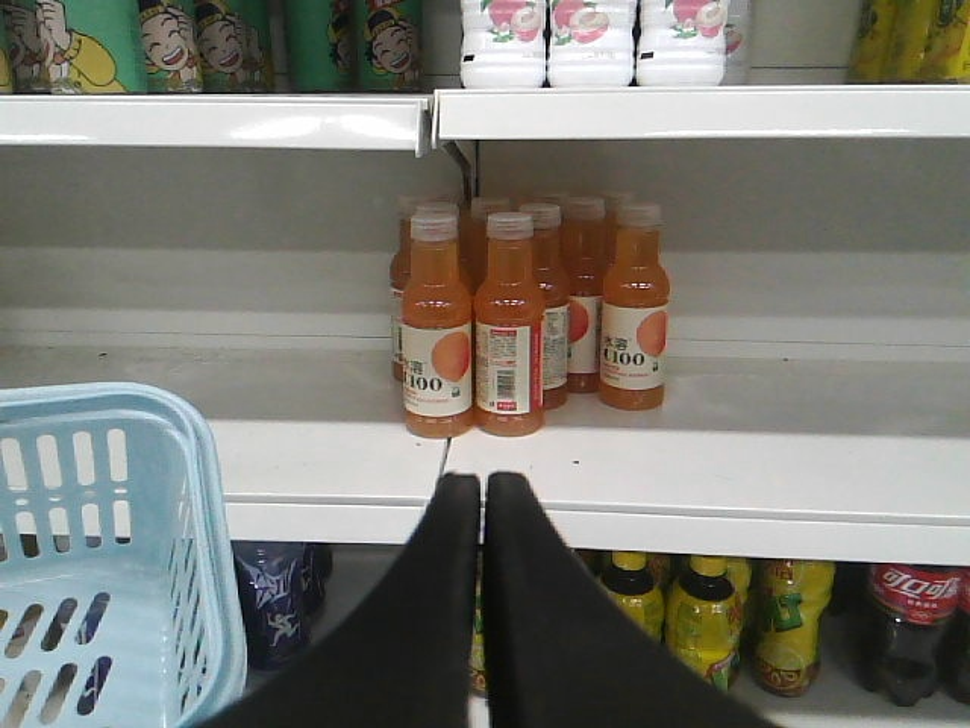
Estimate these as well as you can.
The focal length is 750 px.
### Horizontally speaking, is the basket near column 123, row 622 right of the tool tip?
No.

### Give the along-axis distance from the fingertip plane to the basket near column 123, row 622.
24.1 cm.

